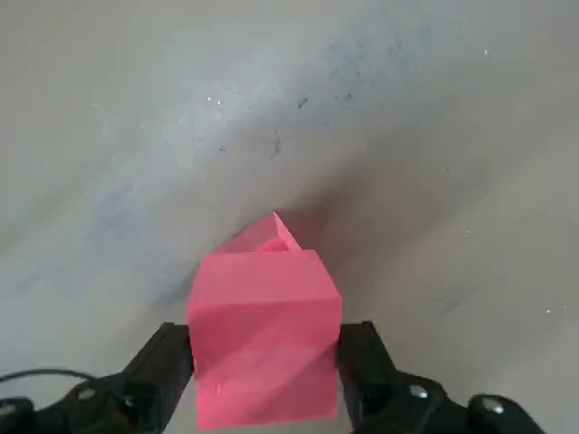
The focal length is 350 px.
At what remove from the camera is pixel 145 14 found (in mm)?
219

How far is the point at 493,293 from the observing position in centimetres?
27.6

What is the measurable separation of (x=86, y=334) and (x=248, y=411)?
0.611 feet

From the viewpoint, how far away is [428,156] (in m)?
0.249

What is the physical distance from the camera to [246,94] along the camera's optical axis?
23.3 centimetres

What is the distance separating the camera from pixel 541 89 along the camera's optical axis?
0.243 metres

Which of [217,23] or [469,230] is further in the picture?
[469,230]

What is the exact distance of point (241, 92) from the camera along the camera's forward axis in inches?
9.17

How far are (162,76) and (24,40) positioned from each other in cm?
8.6

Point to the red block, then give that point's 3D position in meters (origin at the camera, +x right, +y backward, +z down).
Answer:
(266, 334), at (-0.010, -0.136, 0.044)

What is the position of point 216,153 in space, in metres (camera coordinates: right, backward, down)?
(-0.052, -0.241, -0.047)

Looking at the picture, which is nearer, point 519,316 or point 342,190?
point 342,190

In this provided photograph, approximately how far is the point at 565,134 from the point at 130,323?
351 mm

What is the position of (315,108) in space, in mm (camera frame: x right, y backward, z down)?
(16, -238, -76)

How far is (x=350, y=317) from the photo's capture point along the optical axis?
0.898ft

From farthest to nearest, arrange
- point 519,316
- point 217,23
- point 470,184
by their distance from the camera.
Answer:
point 519,316 > point 470,184 > point 217,23

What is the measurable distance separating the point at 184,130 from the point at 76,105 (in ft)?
0.234

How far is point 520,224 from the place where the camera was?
265mm
